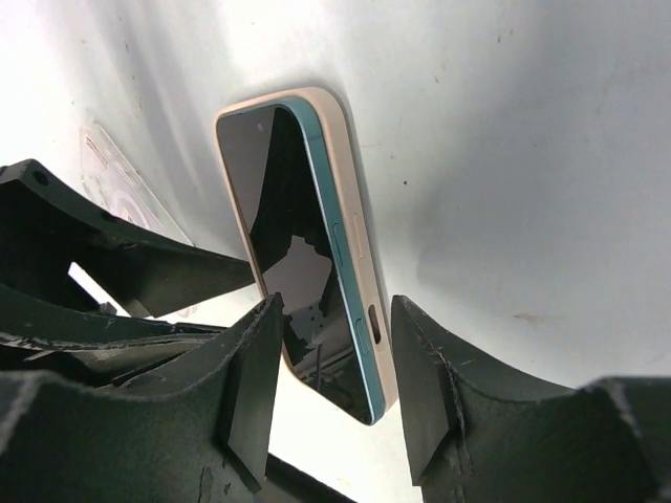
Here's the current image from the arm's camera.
please estimate depth for the beige phone case seen at (327,107)
[centimetres]
Answer: 14.3 cm
How far left/right must the TCP travel to sit in line with the beige phone case seen at (327,107)? [centimetres]
Answer: Left 0.3 cm
